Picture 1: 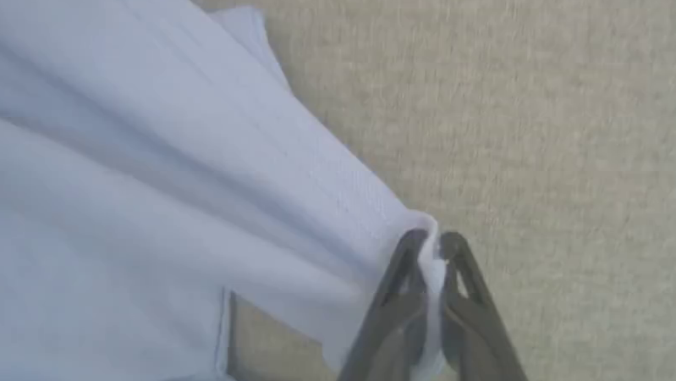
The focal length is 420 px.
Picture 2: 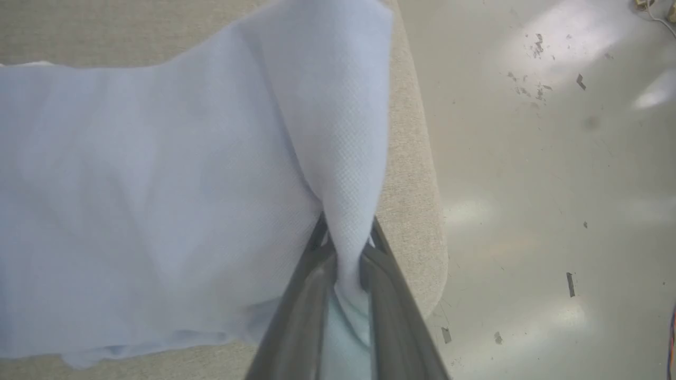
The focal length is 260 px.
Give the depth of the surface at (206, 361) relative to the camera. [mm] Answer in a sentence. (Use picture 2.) It's about 170 millimetres away.
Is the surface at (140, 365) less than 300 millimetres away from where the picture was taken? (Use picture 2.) Yes
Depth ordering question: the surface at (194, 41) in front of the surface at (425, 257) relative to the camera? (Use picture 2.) Yes
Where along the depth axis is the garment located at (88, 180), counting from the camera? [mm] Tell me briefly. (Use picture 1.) 149 millimetres.
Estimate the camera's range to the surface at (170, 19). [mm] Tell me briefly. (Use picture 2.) 180 millimetres.
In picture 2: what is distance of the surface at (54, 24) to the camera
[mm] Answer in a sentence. It's roughly 157 millimetres from the lens.
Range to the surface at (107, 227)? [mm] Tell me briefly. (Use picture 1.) Looks like 151 millimetres.
